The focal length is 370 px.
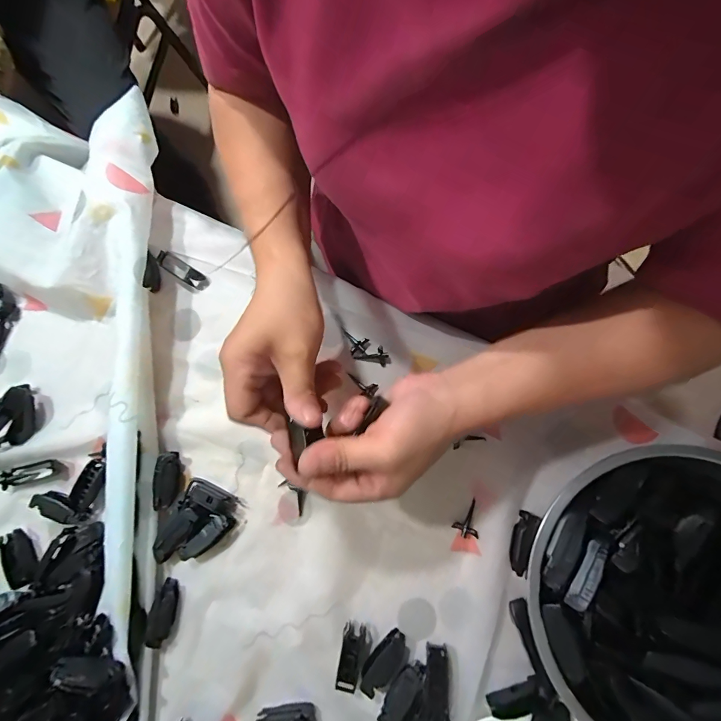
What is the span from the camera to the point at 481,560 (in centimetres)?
30.7

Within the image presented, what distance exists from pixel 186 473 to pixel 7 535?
0.538 feet

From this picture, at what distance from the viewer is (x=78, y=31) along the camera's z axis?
578 mm

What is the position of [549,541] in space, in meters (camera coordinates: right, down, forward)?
(0.133, 0.127, 0.259)

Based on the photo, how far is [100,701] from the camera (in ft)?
0.936

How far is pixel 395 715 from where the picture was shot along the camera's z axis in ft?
0.940

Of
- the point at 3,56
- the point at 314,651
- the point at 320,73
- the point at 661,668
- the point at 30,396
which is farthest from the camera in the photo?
the point at 3,56

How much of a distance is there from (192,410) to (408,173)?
0.279 m

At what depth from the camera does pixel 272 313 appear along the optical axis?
0.233 meters

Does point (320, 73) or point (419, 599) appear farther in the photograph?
point (419, 599)

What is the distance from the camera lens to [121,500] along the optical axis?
0.307 meters

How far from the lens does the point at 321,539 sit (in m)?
0.323

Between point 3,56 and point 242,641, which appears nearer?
point 242,641

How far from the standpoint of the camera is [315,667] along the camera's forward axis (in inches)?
11.73

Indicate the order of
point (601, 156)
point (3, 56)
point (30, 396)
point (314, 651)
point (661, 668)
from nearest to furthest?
point (601, 156) < point (661, 668) < point (314, 651) < point (30, 396) < point (3, 56)

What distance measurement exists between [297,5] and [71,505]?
0.404 metres

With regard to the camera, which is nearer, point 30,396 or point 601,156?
point 601,156

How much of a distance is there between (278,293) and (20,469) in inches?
12.69

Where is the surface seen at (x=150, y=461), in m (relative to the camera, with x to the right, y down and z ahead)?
(-0.191, 0.092, 0.336)

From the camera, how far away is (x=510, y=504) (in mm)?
313

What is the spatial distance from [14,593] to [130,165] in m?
0.396

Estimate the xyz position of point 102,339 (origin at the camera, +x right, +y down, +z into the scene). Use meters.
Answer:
(-0.255, -0.021, 0.365)

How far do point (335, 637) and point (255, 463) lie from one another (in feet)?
0.515
